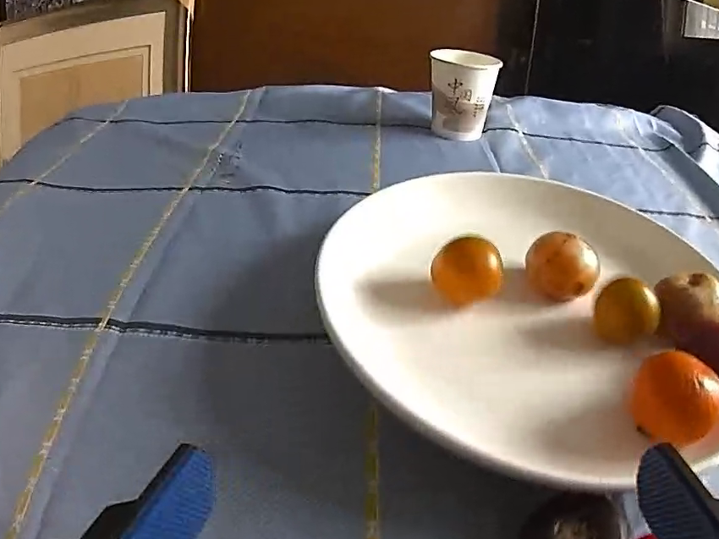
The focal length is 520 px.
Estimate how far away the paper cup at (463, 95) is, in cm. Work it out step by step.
True span ≈ 6.2 cm
Edges: (430, 89), (491, 101)
Span in the image = sqrt((491 - 430)^2 + (101 - 89)^2) = 62 px
Depth = focal length * true span / span in the image = 520 * 6.2 / 62 = 52.0 cm
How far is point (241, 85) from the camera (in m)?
1.186
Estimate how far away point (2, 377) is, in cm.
21.6
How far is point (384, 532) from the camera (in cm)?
19.3
